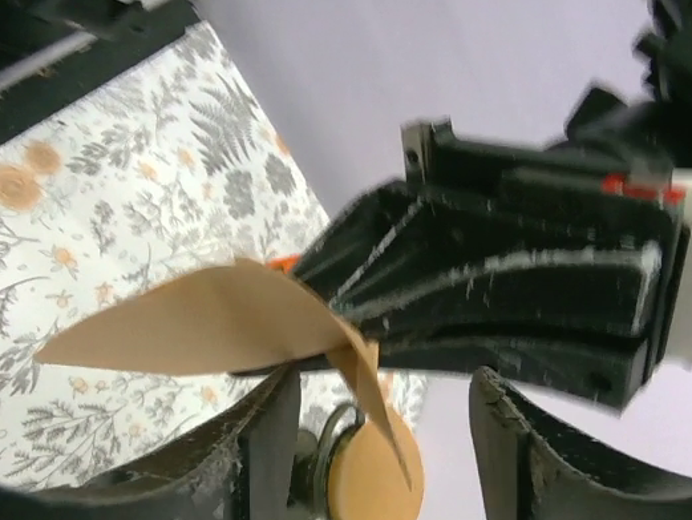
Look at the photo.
How far are the gripper fingertips from the brown paper coffee filter at <373, 508>? Report lengths in mm. Leave out the unit. 287
